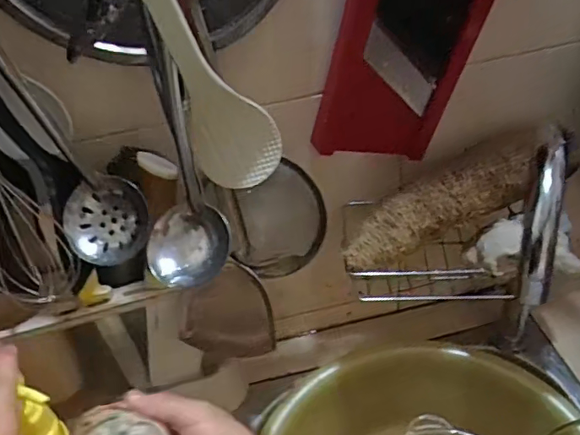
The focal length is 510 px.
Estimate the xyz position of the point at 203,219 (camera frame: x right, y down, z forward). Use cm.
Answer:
(-6.7, 0.1, 39.8)

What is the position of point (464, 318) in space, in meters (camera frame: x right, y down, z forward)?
(0.214, 0.124, 0.623)

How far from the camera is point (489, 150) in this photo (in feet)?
1.61

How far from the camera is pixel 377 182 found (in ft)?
1.83

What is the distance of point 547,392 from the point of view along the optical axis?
587 millimetres

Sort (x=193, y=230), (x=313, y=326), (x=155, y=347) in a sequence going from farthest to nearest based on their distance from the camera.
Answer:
(x=313, y=326)
(x=155, y=347)
(x=193, y=230)

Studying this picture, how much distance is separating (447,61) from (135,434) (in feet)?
1.29

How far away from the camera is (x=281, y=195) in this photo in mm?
542

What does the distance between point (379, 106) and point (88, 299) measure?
321mm

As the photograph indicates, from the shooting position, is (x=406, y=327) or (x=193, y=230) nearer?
(x=193, y=230)

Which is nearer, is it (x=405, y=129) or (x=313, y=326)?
(x=405, y=129)

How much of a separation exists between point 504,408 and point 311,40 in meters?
0.46

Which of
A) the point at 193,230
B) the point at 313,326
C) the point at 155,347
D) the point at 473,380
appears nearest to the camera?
the point at 193,230

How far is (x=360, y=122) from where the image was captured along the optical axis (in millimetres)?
472

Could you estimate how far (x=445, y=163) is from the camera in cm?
51.6

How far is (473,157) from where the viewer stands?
49.9cm

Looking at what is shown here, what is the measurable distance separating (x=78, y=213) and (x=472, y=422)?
0.50 m

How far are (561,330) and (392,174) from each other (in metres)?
0.34

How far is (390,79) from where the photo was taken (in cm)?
45.3

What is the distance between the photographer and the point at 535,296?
35.8 centimetres

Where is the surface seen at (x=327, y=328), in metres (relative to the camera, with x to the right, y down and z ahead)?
(0.050, 0.150, 0.694)

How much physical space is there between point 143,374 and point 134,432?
0.602 feet

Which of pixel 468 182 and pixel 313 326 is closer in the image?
pixel 468 182
